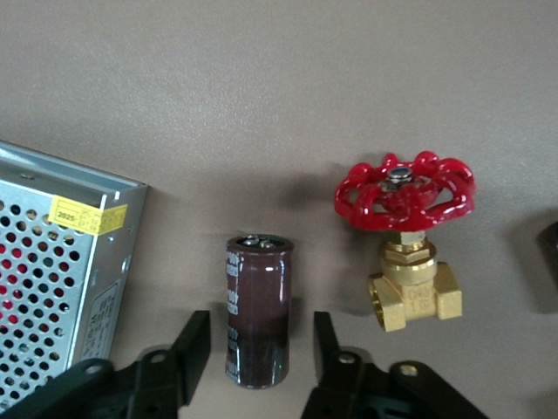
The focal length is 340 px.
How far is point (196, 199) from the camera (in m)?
0.159
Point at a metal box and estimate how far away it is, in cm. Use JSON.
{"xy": [71, 216], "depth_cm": 12.2}
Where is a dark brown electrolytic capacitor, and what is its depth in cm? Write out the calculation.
Position in the image: (258, 257)
Opposite edges: (259, 388), (260, 235)
Size in the image = sqrt((260 - 259)^2 + (388 - 235)^2) = 153 px
Actual size: about 6.6 cm
Depth = focal length * actual size / size in the image = 340 * 6.6 / 153 = 14.7 cm
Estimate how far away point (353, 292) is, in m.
0.166
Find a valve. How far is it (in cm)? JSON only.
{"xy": [404, 198], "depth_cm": 11.7}
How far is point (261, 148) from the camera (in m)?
0.155
